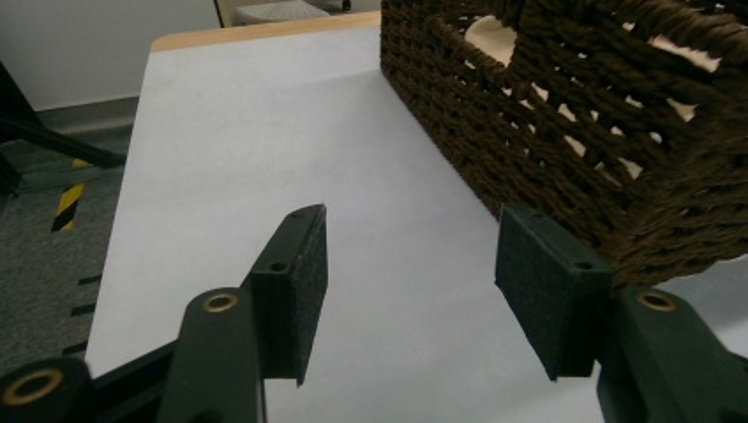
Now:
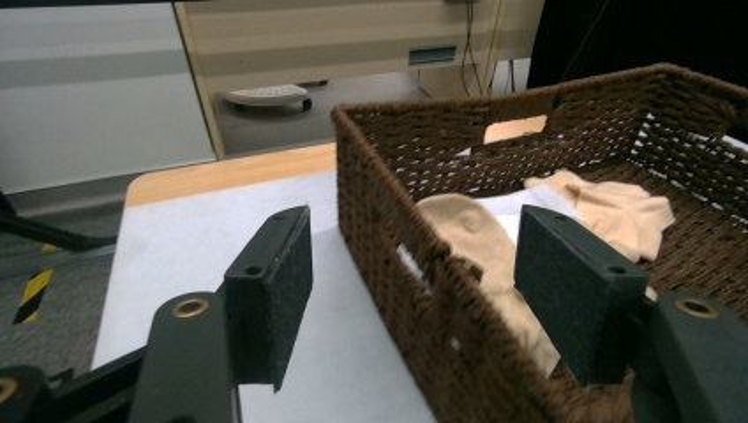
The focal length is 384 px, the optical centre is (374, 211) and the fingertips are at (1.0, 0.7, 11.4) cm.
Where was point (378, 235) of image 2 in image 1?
[435, 26]
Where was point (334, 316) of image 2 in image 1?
[379, 139]
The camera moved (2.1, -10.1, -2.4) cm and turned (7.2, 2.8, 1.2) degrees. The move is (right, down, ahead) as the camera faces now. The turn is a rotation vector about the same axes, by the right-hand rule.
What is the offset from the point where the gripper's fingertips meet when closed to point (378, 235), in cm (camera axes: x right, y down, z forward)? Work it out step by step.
Same point in image 1: (435, 26)
Lens distortion: small
Without the rotation = (435, 26) rotated by (-7.2, -2.8, -1.2) degrees = (410, 82)
Disparity in y = 82 - 235 = -153 px
Pixels from centre = 82 - 211 = -129 px
Depth = (focal length * move down - pixels from centre * move ahead) / disparity = (384 * (-10.1) - (-129) * (-2.4)) / (-153) = (-3878.4 - 309.6) / (-153) = -4188 / (-153) = 27.4 cm
Right of the camera = (x - centre x) * depth / focal length = (378 - 374) * 27.4 / 384 = 0.3 cm
Down from the camera = (y - centre y) * depth / focal length = (235 - 211) * 27.4 / 384 = 1.7 cm
From the fingertips = (right, down, depth) - fingertips = (0.3, 1.7, 27.4) - (1.0, 0.7, 11.4) = (-0.7, 1.0, 16.0) cm
Between the fingers? no
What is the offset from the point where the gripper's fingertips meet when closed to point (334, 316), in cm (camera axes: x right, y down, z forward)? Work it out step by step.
Same point in image 1: (379, 139)
Lens distortion: small
Without the rotation = (379, 139) rotated by (-7.2, -2.8, -1.2) degrees = (359, 188)
Disparity in y = 188 - 316 = -128 px
Pixels from centre = 188 - 211 = -23 px
Depth = (focal length * move down - pixels from centre * move ahead) / disparity = (384 * (-10.1) - (-23) * (-2.4)) / (-128) = (-3878.4 - 55.2) / (-128) = -3933.6 / (-128) = 30.7 cm
Right of the camera = (x - centre x) * depth / focal length = (334 - 374) * 30.7 / 384 = -3.2 cm
Down from the camera = (y - centre y) * depth / focal length = (316 - 211) * 30.7 / 384 = 8.4 cm
From the fingertips = (right, down, depth) - fingertips = (-3.2, 8.4, 30.7) - (1.0, 0.7, 11.4) = (-4.2, 7.7, 19.3) cm
Between the fingers? no
